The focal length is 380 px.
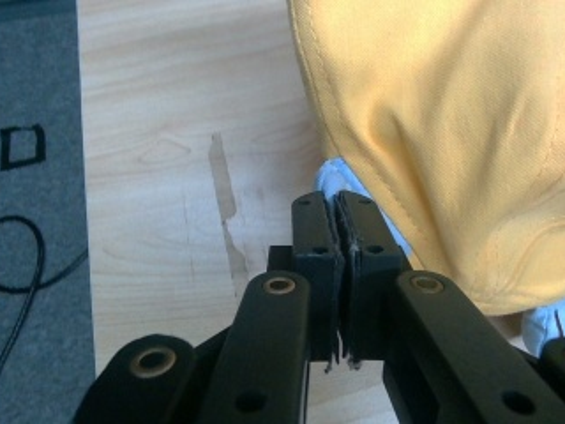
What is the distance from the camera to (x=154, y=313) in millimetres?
204

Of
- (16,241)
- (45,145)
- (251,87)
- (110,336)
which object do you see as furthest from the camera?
(45,145)

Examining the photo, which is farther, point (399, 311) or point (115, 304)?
point (115, 304)

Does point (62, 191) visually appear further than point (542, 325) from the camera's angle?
Yes

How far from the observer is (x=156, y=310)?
0.671ft

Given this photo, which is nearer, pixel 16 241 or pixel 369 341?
pixel 369 341

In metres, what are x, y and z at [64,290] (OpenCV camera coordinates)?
(-0.458, 0.165, 0.817)

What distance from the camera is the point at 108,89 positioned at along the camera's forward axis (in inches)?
9.82

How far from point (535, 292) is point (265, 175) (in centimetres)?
14.5

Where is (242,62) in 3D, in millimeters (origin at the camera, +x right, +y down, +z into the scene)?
(-26, -98, 251)

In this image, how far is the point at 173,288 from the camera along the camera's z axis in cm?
20.8

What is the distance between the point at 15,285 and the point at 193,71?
80.2cm

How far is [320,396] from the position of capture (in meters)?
0.188

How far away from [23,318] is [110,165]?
75.5 cm

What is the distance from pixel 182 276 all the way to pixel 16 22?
1.188 m

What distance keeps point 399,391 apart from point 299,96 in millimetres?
202

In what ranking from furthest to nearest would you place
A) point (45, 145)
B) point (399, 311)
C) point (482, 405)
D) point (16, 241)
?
point (45, 145) → point (16, 241) → point (399, 311) → point (482, 405)

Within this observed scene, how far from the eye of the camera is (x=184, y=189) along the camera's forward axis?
0.739 ft

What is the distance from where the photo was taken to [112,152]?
0.235 meters

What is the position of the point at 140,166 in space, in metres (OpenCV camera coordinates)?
(-0.084, -0.027, 0.231)

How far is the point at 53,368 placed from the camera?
77.1 centimetres

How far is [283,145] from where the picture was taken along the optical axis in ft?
0.760

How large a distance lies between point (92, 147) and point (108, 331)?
11.0 cm
